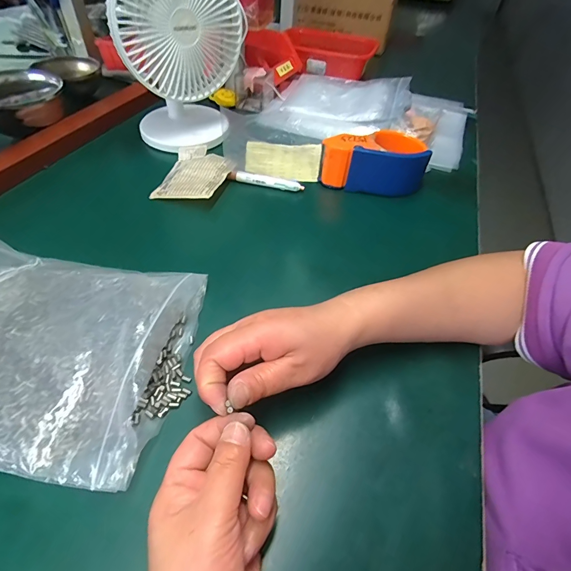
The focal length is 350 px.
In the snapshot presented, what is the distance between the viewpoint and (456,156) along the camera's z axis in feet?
1.81

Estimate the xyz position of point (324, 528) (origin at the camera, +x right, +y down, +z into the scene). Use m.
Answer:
(0.026, 0.158, 0.229)

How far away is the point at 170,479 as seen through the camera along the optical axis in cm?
20.3

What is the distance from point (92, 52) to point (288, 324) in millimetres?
787

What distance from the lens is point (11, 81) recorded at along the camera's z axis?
50.7cm

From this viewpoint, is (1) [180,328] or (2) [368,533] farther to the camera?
(1) [180,328]

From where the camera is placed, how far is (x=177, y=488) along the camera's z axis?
200 mm

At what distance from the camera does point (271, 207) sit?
0.50 meters

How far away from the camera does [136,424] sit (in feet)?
0.87

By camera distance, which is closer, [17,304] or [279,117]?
[17,304]

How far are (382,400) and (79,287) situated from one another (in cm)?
29.6

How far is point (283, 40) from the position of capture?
27.28 inches

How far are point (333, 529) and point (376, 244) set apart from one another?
0.36 meters

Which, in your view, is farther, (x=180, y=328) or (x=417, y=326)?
(x=180, y=328)

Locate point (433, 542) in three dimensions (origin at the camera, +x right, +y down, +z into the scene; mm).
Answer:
(95, 165, 226)

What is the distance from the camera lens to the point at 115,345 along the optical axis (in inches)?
11.83

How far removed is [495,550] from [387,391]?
11.6cm

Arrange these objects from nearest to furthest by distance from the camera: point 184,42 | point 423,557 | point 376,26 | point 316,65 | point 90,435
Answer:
point 423,557
point 90,435
point 184,42
point 316,65
point 376,26

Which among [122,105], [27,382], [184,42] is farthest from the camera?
[122,105]

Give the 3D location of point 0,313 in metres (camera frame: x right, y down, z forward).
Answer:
(-0.257, 0.025, 0.317)

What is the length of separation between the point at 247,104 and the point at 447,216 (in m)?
0.42

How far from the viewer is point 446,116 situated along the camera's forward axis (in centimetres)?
60.2

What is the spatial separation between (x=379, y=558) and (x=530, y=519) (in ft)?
0.31
